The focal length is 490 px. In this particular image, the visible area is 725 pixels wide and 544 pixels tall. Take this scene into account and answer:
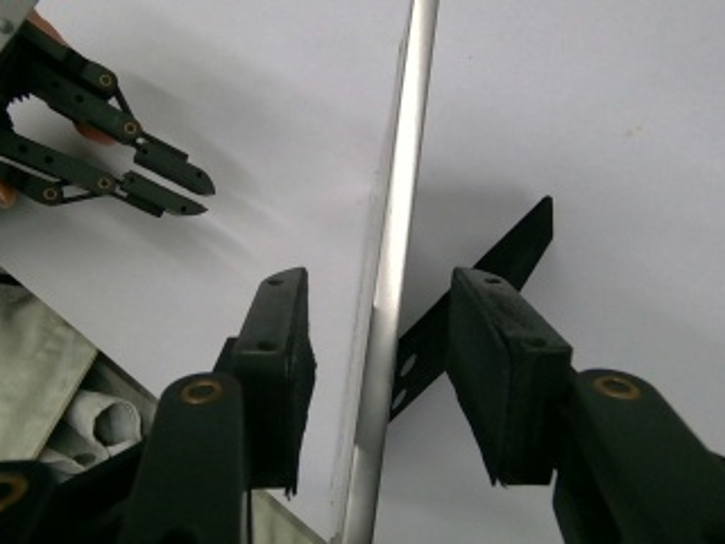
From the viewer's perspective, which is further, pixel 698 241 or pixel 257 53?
pixel 257 53

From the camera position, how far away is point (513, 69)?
0.894ft

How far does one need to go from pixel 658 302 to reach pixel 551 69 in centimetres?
13.3

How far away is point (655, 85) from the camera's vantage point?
258mm

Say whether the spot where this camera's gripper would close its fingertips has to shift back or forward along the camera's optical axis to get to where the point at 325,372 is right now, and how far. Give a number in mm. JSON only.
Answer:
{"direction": "forward", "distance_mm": 150}

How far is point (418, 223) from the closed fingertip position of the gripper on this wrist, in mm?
160

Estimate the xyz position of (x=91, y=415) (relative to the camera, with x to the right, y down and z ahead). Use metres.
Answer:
(-0.170, 0.091, 0.301)

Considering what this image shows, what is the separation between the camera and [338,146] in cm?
28.3

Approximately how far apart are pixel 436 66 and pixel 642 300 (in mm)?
164

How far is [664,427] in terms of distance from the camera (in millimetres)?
61

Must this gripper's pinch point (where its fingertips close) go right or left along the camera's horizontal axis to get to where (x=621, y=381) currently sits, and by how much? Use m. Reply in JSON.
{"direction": "right", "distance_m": 0.033}

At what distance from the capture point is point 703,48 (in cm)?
25.7

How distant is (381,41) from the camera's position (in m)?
0.289

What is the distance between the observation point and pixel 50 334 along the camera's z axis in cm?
34.5

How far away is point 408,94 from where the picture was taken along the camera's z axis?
112 millimetres

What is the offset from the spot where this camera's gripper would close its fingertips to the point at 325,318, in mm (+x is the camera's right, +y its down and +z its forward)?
(-24, 19, 155)

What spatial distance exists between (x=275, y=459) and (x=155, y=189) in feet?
0.650

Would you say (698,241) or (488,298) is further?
(698,241)

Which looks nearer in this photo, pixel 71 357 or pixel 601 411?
pixel 601 411

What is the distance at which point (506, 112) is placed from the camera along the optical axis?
0.269 meters

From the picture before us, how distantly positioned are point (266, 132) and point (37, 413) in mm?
223

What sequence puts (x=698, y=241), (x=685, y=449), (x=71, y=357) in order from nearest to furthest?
(x=685, y=449) → (x=698, y=241) → (x=71, y=357)

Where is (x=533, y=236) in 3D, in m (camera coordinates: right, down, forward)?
(0.077, -0.016, 0.225)

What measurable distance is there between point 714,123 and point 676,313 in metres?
0.097

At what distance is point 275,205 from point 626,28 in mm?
212

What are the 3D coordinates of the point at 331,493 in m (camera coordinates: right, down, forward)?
(-0.016, 0.113, 0.252)

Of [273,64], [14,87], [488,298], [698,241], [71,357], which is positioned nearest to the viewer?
[488,298]
